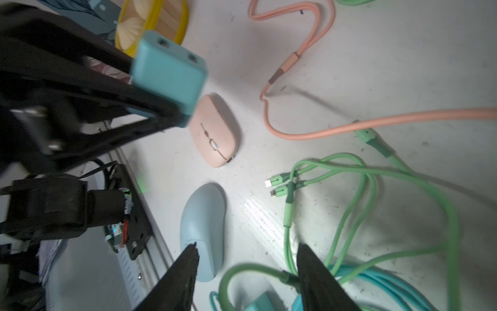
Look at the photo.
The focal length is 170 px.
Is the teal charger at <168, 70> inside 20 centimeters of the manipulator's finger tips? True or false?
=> True
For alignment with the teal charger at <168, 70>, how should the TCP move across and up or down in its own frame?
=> 4.8 centimeters left, 8.3 centimeters up
